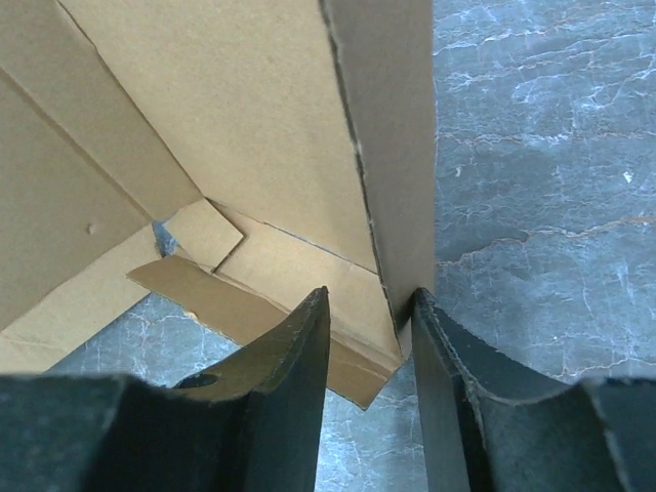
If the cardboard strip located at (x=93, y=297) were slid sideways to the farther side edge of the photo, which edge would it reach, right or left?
Right

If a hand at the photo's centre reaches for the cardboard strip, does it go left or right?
Left

